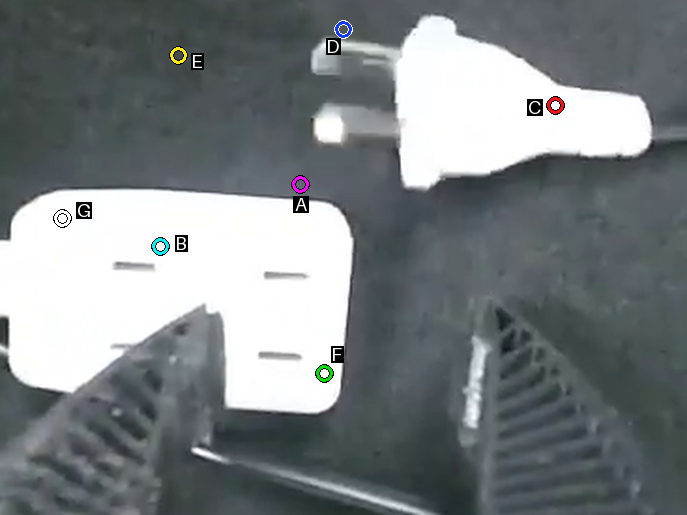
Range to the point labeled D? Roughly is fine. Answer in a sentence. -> The camera sees the point labeled D at a depth of 5 in.
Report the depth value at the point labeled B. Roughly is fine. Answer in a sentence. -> The photo places the point labeled B at a depth of 5 in.
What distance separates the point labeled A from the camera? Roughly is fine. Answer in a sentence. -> The point labeled A has a depth from the camera of 6 in.
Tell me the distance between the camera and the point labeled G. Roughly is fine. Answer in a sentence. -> The point labeled G sits 5 in from the camera.
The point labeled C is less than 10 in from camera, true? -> Yes
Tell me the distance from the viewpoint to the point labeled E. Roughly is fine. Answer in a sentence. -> The distance between the lens and the point labeled E is 5 in.
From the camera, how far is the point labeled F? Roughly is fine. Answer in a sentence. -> The depth of the point labeled F is 5 in.
